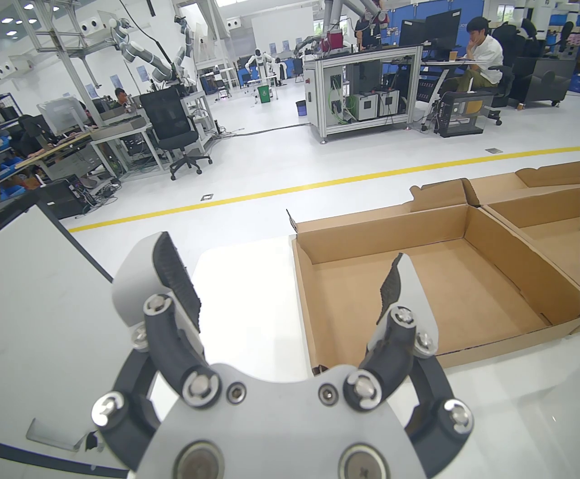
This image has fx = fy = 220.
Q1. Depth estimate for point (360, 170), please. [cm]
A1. 221.1 centimeters

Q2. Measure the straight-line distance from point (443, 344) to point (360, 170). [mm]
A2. 2214 millimeters

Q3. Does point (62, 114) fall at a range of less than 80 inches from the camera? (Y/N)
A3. N

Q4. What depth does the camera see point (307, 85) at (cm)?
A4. 289.0 centimeters

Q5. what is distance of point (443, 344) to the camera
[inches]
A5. 10.4 inches

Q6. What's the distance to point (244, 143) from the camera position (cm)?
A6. 347.1 centimeters

